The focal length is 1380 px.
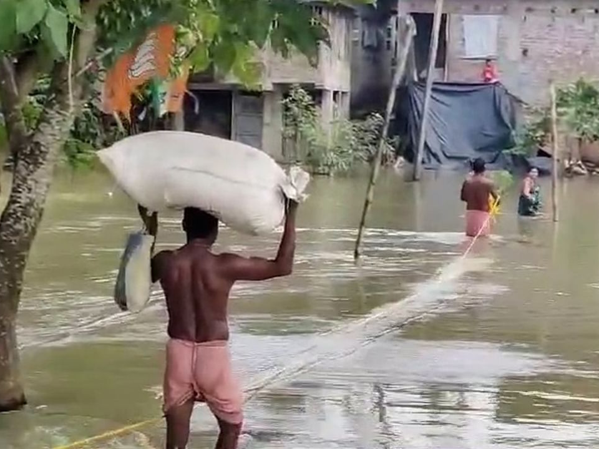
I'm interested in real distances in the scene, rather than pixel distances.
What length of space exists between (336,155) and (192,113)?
6053 mm

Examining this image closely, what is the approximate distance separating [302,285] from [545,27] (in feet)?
96.0

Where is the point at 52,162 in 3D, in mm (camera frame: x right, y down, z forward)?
(-1331, -334, 7464)

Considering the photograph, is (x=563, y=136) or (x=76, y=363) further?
(x=563, y=136)

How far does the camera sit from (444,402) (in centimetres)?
846

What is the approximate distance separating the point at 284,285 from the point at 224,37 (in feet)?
19.2

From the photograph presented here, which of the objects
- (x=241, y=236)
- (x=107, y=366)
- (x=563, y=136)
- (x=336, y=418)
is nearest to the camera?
(x=336, y=418)

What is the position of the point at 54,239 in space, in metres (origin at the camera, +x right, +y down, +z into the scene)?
(-3.10, 0.19, 17.58)

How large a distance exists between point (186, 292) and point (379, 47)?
3846 cm

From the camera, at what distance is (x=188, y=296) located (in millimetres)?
6276

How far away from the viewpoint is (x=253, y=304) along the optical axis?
12.5 m

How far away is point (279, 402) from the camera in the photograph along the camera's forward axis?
330 inches

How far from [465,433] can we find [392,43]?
120 feet

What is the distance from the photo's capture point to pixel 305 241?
1786 cm

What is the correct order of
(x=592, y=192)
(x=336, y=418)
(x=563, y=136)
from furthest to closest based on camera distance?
(x=563, y=136) > (x=592, y=192) > (x=336, y=418)

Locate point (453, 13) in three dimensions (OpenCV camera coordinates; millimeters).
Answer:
(4650, -6387, 41649)

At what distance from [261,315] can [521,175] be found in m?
26.2

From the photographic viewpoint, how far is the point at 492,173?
25343mm

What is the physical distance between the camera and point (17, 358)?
7.85 meters

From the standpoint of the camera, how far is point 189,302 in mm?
6272

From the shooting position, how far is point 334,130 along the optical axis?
36.3 m

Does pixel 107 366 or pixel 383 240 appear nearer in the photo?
pixel 107 366

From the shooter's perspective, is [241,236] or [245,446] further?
[241,236]
